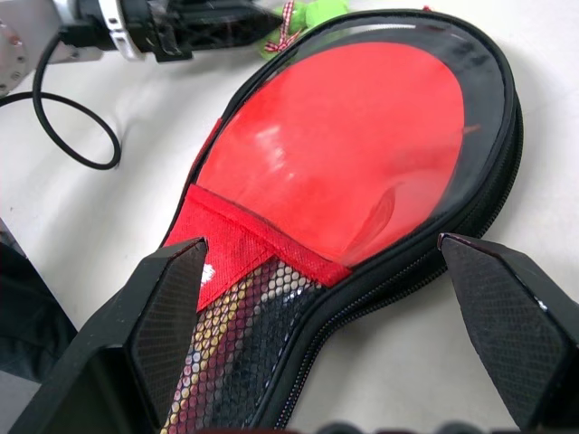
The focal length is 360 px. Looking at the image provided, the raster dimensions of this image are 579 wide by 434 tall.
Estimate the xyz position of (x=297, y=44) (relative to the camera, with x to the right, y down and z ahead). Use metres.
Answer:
(0.008, -0.114, 0.236)

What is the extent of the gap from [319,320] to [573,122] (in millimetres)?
141

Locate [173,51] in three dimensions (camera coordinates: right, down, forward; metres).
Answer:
(-0.083, -0.124, 0.265)

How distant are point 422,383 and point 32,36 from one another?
1.036ft

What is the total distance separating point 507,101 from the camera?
14.0 cm

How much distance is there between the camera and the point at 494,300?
0.256 ft

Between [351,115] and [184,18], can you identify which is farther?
[184,18]

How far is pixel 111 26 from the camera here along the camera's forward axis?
24.4 cm

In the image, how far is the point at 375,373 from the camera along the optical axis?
14.5cm

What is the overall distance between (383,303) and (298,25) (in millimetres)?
215

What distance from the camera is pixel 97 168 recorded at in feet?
1.020

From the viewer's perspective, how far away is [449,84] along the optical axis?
159 mm

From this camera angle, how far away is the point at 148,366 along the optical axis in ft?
0.210

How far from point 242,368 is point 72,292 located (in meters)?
0.180

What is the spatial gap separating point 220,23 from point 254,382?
0.234m

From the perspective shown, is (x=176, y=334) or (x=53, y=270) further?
(x=53, y=270)

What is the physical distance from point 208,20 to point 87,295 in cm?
21.4

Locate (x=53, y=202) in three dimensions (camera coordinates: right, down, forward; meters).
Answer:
(-0.213, -0.014, 0.327)

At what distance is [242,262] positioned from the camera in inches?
6.52

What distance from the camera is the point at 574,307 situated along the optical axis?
0.064 meters

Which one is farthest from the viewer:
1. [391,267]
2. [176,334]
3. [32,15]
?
[32,15]

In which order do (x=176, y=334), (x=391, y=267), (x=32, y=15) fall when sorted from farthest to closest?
(x=32, y=15), (x=391, y=267), (x=176, y=334)

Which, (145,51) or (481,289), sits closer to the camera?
(481,289)
